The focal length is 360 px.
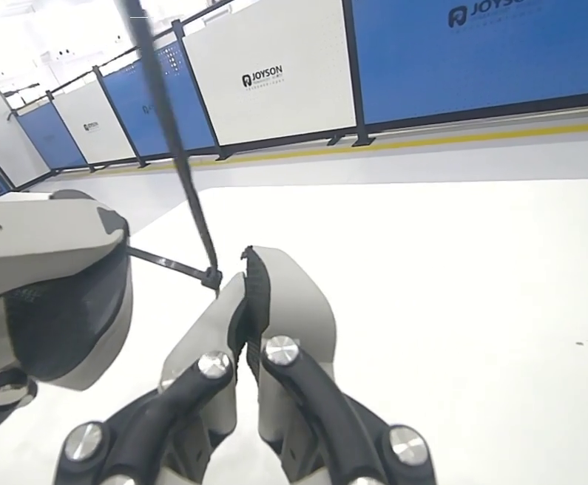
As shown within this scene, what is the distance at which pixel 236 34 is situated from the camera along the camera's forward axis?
2.49 metres

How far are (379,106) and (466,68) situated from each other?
0.49 metres

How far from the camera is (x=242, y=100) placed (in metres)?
2.75

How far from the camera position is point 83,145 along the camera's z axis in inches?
160.76

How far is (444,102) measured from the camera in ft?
7.30

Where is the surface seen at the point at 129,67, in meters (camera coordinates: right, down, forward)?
(-1.527, -1.613, 3.094)

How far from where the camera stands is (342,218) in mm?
418

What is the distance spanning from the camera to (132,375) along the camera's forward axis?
0.27m

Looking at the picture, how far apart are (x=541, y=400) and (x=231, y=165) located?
279.2 centimetres

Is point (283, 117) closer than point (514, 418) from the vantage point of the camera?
No

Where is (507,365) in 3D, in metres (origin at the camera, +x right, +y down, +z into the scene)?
(0.130, 0.077, 0.215)

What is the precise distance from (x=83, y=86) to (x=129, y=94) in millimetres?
691

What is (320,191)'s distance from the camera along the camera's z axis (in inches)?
19.76

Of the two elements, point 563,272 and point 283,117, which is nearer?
point 563,272

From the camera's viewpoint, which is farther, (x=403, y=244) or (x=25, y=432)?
(x=403, y=244)

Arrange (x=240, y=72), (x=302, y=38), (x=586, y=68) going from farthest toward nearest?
(x=240, y=72)
(x=302, y=38)
(x=586, y=68)

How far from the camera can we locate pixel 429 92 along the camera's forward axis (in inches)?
87.51

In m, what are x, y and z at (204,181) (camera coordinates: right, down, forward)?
(-0.721, -0.485, 2.700)

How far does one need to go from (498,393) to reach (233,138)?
9.956 feet

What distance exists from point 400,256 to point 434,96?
2.21 meters

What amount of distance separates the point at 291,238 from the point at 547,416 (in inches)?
10.90

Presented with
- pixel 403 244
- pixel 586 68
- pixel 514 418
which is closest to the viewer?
pixel 514 418

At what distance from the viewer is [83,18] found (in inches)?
207.69
